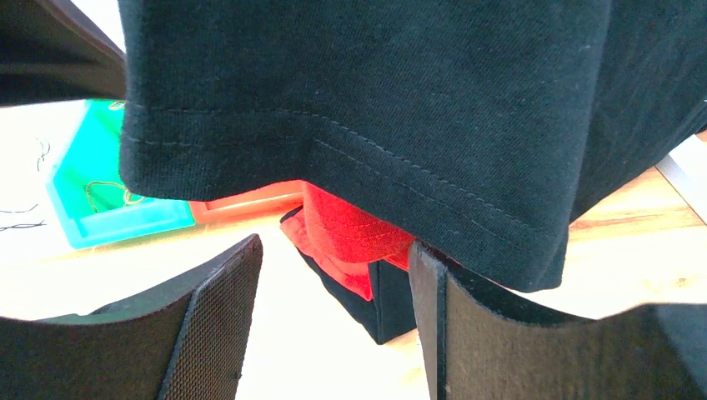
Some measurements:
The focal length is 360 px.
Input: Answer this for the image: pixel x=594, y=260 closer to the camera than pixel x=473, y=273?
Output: No.
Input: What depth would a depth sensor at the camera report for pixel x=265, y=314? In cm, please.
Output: 28.9 cm.
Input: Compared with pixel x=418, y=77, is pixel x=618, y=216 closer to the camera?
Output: No.
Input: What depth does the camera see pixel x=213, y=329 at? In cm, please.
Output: 9.6 cm.
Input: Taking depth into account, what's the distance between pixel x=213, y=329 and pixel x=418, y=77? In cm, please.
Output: 8.5 cm.
